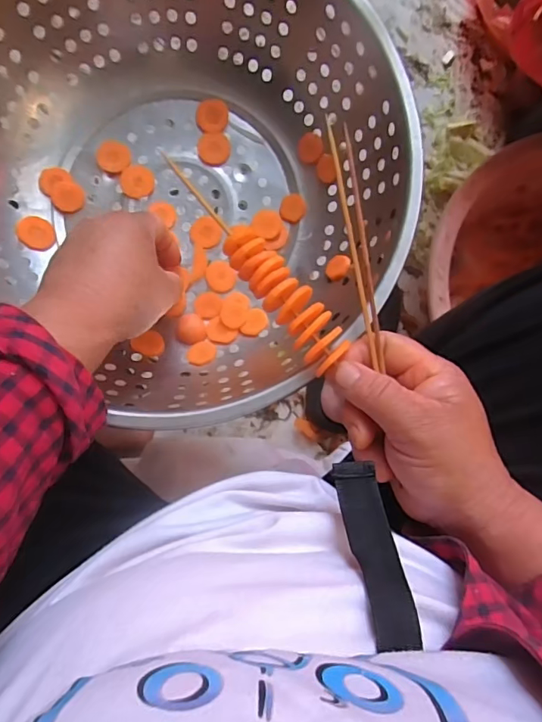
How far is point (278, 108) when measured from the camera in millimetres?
391

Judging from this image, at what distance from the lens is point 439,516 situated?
0.266 m

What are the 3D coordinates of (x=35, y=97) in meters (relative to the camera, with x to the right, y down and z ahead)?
(-0.180, -0.202, 0.367)

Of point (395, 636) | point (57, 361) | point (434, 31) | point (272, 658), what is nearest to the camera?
point (272, 658)

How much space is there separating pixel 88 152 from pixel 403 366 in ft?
1.011

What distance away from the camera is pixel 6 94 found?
1.160ft

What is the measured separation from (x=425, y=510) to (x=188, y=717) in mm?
176

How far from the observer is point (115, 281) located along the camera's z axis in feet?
0.946

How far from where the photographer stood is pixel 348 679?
152 millimetres

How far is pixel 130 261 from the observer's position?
0.980ft

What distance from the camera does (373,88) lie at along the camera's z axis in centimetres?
33.2

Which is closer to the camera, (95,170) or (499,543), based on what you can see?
(499,543)

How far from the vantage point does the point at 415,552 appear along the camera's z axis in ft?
0.872

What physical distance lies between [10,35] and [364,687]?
0.435 m

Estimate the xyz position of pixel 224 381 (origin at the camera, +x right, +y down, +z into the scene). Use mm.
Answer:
(-34, 15, 350)

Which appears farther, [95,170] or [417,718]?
[95,170]

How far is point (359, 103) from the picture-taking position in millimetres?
349

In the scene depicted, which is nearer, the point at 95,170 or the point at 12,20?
the point at 12,20

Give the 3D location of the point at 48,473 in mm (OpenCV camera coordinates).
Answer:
(-119, 60, 256)

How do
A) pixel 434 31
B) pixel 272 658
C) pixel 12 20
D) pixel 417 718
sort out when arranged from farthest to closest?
1. pixel 434 31
2. pixel 12 20
3. pixel 272 658
4. pixel 417 718

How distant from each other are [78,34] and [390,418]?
0.359 m

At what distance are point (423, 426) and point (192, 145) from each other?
0.977 ft

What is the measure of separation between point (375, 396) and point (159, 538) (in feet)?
0.501
